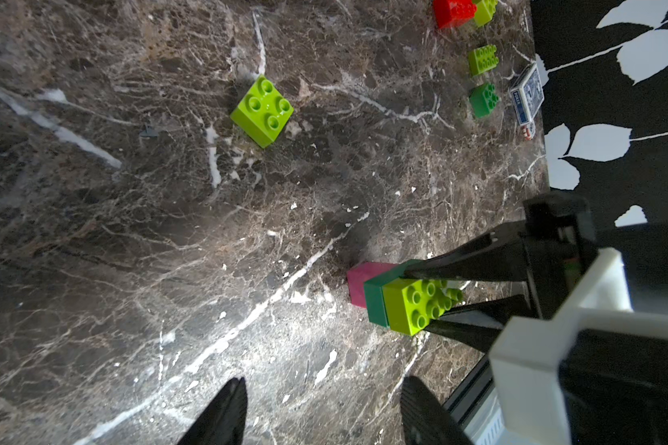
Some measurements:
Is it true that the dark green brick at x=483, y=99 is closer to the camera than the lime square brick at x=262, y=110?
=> no
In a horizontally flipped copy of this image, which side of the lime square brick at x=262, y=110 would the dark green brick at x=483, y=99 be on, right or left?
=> left
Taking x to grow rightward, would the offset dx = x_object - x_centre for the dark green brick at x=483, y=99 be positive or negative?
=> positive
